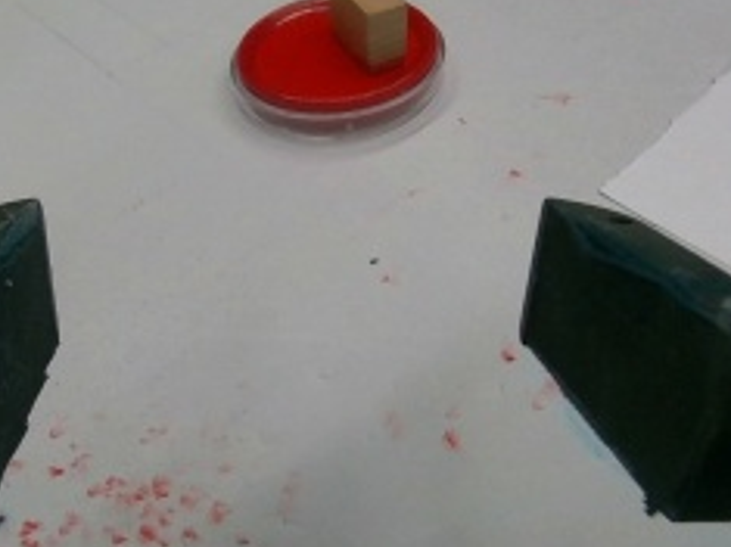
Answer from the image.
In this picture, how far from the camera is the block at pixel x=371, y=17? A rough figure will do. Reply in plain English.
The picture puts the block at pixel x=371, y=17 at a depth of 0.23 meters.
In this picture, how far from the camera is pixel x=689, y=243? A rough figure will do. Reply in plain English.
The picture puts pixel x=689, y=243 at a depth of 0.21 meters.
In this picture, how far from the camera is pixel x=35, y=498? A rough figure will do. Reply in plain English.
The picture puts pixel x=35, y=498 at a depth of 0.16 meters.
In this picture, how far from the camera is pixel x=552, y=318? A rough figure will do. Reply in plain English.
The picture puts pixel x=552, y=318 at a depth of 0.11 meters.
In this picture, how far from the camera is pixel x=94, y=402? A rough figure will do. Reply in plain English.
The picture puts pixel x=94, y=402 at a depth of 0.18 meters.
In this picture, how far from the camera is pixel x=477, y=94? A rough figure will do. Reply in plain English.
The picture puts pixel x=477, y=94 at a depth of 0.26 meters.
